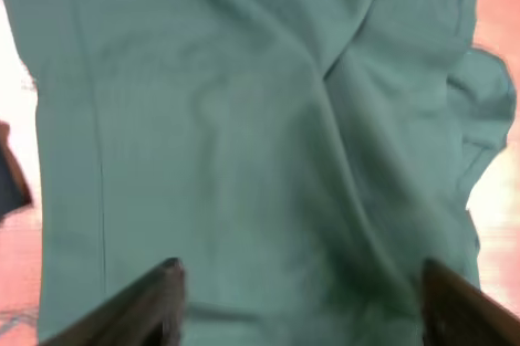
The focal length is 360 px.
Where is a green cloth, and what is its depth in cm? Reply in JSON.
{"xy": [276, 108], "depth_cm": 33.0}
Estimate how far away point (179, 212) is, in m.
0.31
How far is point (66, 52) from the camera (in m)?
0.26
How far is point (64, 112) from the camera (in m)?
0.27
